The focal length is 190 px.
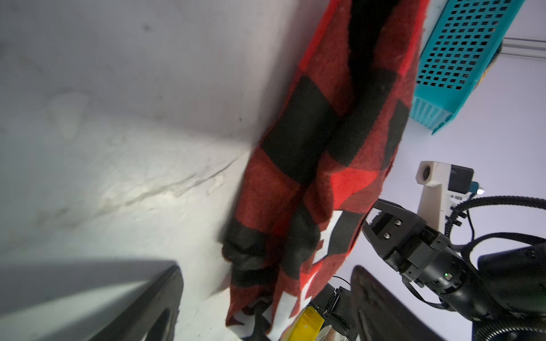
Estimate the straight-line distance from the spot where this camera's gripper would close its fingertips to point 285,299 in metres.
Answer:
0.02

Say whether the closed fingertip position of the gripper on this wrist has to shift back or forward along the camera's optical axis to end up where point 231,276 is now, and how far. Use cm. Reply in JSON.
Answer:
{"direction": "forward", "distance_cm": 3.4}

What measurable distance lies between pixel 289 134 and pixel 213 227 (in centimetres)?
5.9

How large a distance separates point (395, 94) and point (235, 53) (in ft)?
0.21

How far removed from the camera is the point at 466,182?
23.8 centimetres

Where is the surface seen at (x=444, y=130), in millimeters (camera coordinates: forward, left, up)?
(624, -571, 115)

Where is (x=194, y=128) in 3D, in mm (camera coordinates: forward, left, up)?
(67, 27, 13)

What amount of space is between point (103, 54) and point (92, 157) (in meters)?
0.02

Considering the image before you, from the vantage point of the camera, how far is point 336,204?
10.1 centimetres

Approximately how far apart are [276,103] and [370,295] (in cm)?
8.9

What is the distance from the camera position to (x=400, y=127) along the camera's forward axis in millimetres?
94

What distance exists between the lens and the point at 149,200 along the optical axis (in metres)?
0.07

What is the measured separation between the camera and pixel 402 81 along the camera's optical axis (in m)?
0.08

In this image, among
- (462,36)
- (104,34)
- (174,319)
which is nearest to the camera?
(104,34)

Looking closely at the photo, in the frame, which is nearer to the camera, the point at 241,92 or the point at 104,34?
the point at 104,34

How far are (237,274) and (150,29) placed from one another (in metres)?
0.12

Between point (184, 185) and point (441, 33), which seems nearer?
point (184, 185)

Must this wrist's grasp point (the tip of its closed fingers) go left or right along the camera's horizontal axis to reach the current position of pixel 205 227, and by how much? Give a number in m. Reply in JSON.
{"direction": "left", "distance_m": 0.031}

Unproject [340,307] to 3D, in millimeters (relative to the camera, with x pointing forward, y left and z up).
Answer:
(477, -176, -326)

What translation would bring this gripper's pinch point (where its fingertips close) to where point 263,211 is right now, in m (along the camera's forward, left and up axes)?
(0.012, 0.003, 0.029)

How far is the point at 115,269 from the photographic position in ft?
0.22

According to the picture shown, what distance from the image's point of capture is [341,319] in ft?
1.50

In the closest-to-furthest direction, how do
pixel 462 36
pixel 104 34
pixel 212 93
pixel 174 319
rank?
pixel 104 34, pixel 212 93, pixel 174 319, pixel 462 36

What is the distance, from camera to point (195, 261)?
0.10 m

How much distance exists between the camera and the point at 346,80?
81 mm

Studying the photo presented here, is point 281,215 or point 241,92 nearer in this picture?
point 241,92

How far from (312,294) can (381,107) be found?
0.384 feet
